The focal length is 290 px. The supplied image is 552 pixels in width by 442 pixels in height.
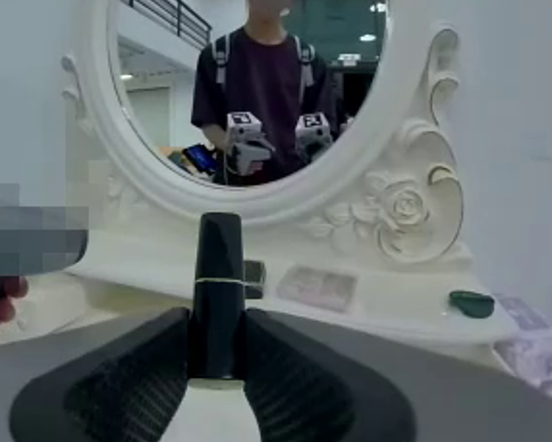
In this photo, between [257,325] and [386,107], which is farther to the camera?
[386,107]

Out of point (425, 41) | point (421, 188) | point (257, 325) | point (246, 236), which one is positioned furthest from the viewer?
point (246, 236)

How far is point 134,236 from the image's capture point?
0.461 m

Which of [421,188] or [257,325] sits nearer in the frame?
[257,325]

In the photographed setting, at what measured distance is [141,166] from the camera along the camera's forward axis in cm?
41.5

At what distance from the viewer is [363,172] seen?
380mm

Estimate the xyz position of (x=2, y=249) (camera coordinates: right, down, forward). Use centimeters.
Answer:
(-11.4, 1.8, 9.2)

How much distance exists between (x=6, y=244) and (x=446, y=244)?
17.93 inches

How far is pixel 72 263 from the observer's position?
0.400 feet

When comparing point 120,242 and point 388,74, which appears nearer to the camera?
point 388,74

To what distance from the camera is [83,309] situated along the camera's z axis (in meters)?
0.386

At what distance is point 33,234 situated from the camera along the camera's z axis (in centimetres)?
10.3

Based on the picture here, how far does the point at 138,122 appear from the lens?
1.445 feet

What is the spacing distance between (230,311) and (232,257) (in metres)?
0.023

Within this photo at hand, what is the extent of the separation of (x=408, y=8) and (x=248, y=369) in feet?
1.356

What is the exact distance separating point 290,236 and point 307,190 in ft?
0.247

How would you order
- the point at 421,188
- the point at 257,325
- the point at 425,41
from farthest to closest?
the point at 421,188, the point at 425,41, the point at 257,325

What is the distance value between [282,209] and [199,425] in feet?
0.900

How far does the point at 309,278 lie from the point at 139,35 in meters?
4.452

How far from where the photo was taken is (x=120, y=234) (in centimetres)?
46.5

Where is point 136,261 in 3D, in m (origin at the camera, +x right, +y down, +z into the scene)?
(-0.200, 0.064, 0.394)

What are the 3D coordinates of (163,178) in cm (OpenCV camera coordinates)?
(-17.1, -6.2, 41.7)

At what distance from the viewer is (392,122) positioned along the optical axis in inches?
13.75
